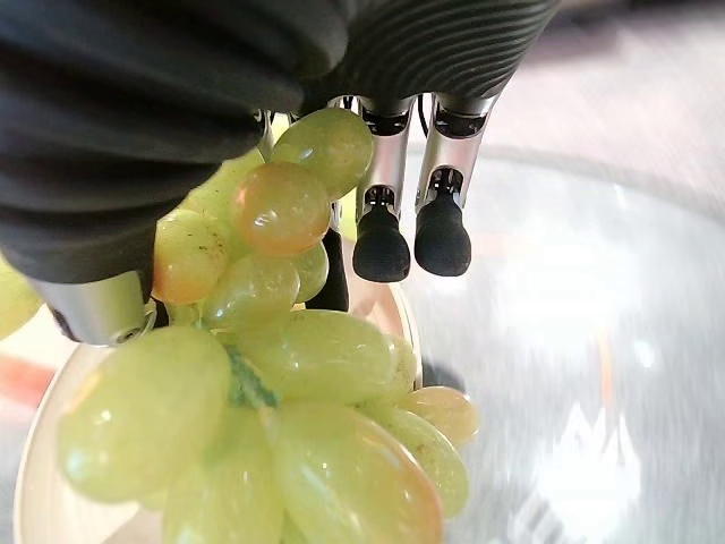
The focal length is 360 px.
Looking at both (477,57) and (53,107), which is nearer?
(53,107)

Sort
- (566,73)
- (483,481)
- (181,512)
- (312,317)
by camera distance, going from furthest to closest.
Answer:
1. (566,73)
2. (483,481)
3. (312,317)
4. (181,512)

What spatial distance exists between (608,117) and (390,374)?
0.696ft

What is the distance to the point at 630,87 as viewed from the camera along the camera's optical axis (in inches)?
7.90

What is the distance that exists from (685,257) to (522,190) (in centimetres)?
7.6

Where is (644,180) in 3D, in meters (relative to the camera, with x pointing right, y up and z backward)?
(0.146, 0.053, -0.174)

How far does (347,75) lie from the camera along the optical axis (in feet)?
0.262

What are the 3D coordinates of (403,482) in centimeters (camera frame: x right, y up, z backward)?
(1.0, -3.3, -6.1)

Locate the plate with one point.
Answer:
(51, 476)

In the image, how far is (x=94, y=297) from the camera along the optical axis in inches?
2.45

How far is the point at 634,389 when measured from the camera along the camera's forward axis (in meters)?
0.135

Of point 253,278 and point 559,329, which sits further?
point 559,329

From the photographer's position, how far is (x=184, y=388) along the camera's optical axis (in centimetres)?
6.4

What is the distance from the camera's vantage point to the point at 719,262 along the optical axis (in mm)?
146

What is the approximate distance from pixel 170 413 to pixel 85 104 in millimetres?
47

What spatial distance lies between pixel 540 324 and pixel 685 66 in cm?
17.7

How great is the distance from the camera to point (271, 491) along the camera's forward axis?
2.37 inches

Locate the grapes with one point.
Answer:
(266, 387)

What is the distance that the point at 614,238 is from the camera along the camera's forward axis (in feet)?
0.542
